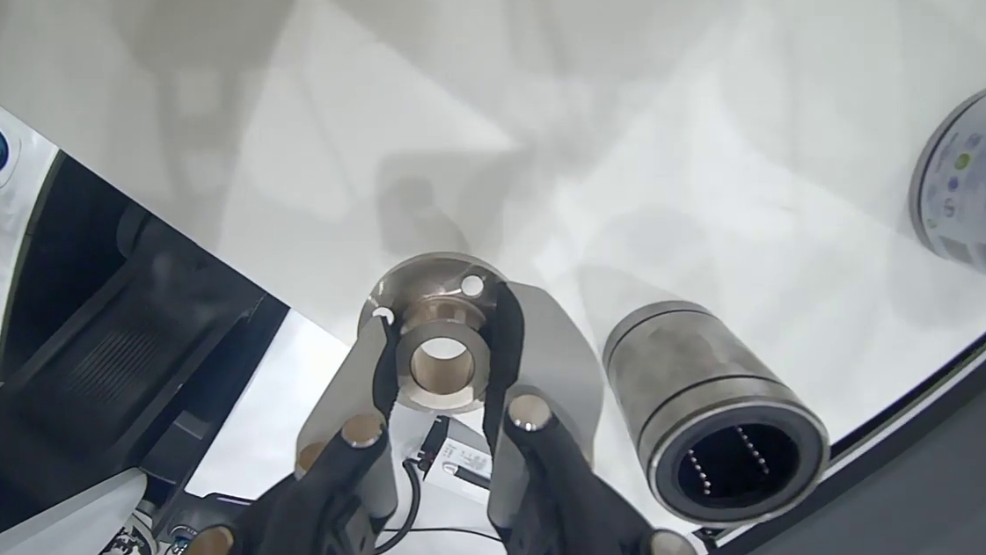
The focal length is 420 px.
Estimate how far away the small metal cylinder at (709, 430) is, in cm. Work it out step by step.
Real span: about 8.5 cm
Edges: (611, 332), (787, 508)
Apparent span = sqrt((787 - 611)^2 + (508 - 332)^2) = 249 px
Distance = focal length * real span / apparent span = 420 * 8.5 / 249 = 14.3 cm
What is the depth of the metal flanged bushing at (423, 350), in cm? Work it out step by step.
Real span: about 5.0 cm
Edges: (416, 408), (437, 253)
Apparent span = sqrt((437 - 416)^2 + (408 - 253)^2) = 156 px
Distance = focal length * real span / apparent span = 420 * 5.0 / 156 = 13.5 cm
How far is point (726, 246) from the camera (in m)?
0.159
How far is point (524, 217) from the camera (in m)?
0.166
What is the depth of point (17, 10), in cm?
15.7
